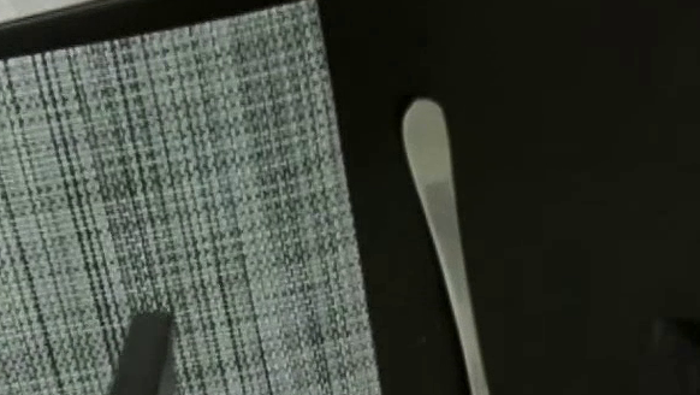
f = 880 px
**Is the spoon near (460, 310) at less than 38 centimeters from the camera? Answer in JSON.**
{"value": true}

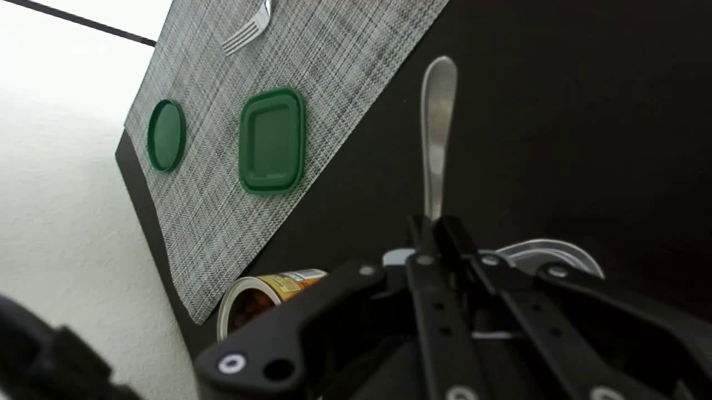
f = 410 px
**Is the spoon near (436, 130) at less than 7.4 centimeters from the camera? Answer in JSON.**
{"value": false}

